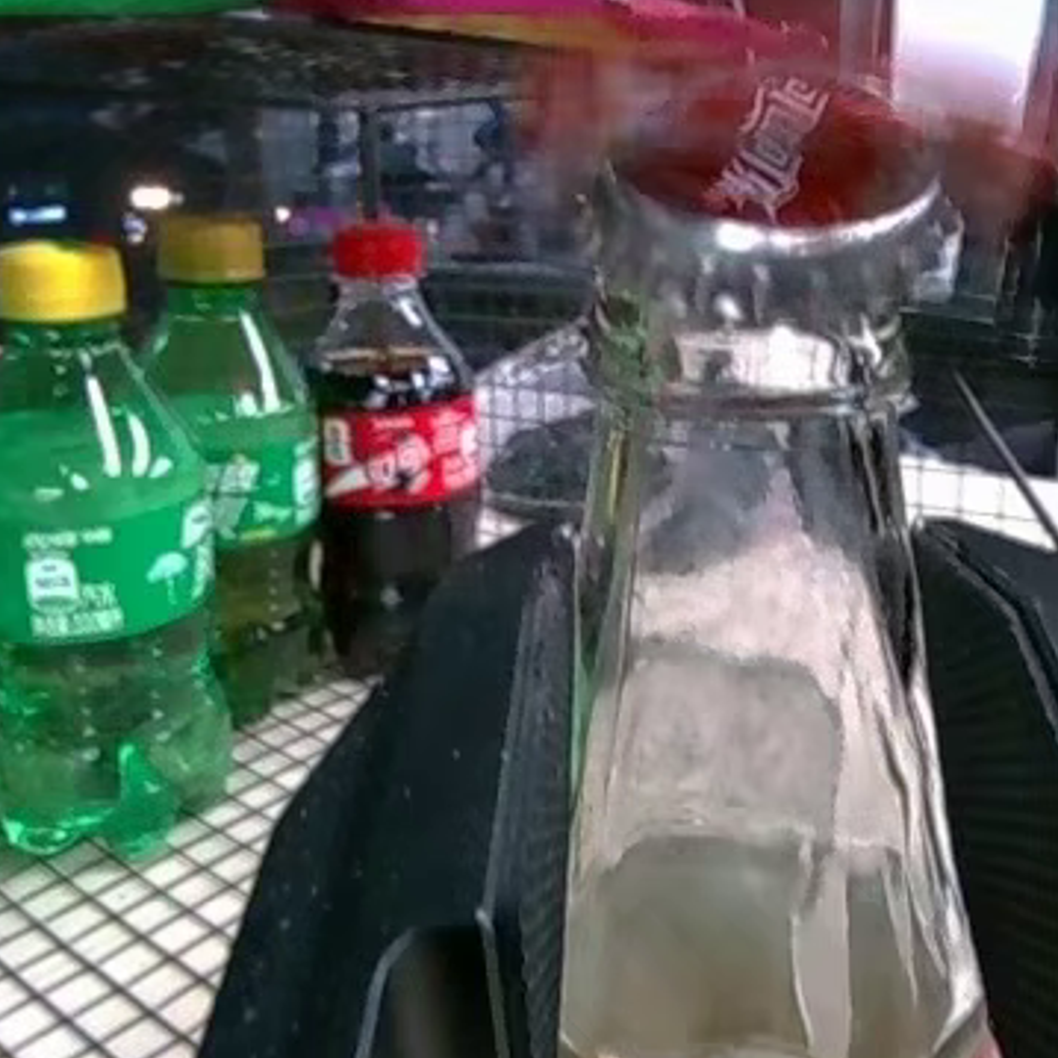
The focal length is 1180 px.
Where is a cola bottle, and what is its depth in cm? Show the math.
Location: (399, 455)
Edges: (323, 451), (479, 444)
Size in the image = sqrt((479 - 323)^2 + (451 - 444)^2) = 156 px
True size: about 5.9 cm
Distance from the camera = focal length * true size / size in the image = 1180 * 5.9 / 156 = 44.6 cm
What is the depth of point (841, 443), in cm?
9.3
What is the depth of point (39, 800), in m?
0.324
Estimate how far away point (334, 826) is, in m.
0.064
